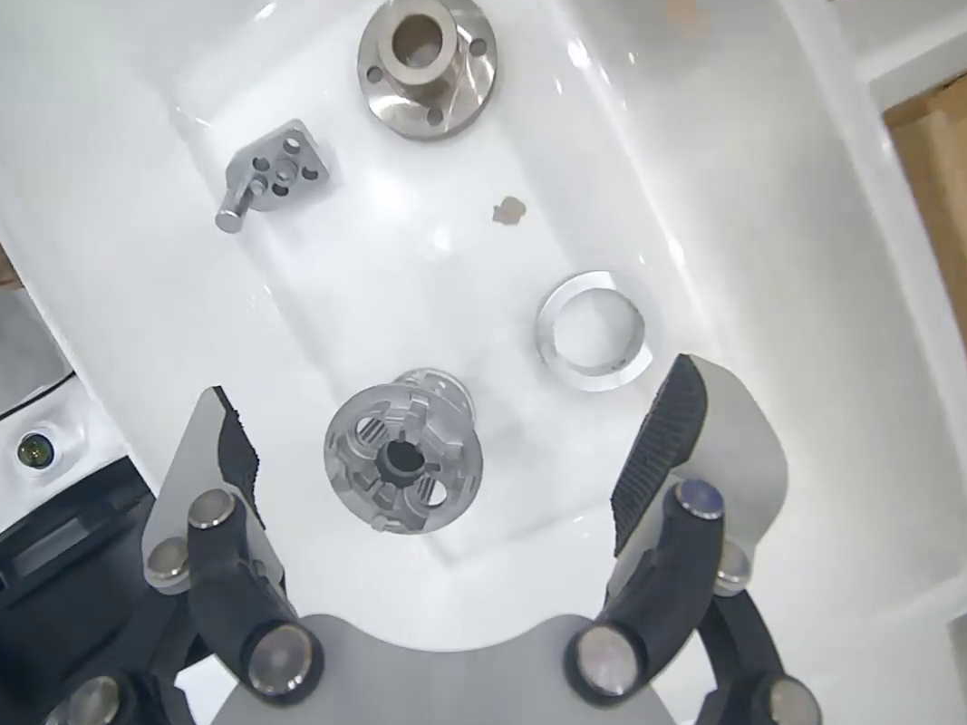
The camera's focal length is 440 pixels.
Operator: Grasp planning: width of the spoked wheel (mm)? Digits only.
Robot: 57
Operator: Estimate the distance from the camera to the flanged hub. Measure in mm. Digits only.
Robot: 166
Operator: Which one is closer up, the pinned bracket or the spoked wheel?
Robot: spoked wheel
